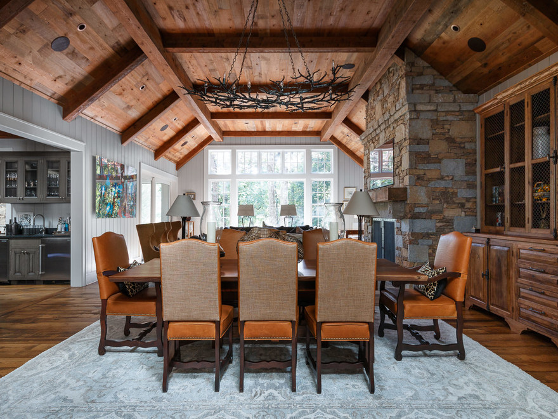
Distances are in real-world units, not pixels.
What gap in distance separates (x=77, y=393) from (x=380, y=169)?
16.2 feet

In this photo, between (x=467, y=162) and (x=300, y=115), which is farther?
(x=300, y=115)

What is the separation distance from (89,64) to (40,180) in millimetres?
2356

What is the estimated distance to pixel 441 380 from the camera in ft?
7.19

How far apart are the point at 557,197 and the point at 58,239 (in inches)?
259

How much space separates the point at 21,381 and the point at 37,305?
222 cm

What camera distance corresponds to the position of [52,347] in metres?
2.68

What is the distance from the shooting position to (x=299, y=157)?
989 cm

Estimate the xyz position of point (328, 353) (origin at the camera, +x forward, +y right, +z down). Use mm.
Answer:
(2612, 406, 1190)

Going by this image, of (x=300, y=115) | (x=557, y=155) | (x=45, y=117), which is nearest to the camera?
(x=557, y=155)

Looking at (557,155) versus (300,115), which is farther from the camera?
(300,115)

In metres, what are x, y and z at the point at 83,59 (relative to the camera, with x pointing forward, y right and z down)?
(4.10, -2.58, -1.97)

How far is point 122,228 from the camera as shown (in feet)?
21.4

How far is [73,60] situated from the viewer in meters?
4.00

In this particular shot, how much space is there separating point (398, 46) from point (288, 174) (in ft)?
20.1

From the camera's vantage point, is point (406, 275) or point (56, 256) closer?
point (406, 275)

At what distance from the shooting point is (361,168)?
9.82 metres

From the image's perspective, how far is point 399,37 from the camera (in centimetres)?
371

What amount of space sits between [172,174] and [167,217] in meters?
1.30

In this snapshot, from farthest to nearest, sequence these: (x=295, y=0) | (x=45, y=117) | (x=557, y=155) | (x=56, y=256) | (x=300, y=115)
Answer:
(x=300, y=115)
(x=56, y=256)
(x=45, y=117)
(x=295, y=0)
(x=557, y=155)

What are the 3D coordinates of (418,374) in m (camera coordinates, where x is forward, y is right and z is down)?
(2.28, 1.01, 1.19)

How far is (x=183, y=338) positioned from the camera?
206 centimetres

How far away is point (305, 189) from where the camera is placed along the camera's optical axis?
386 inches
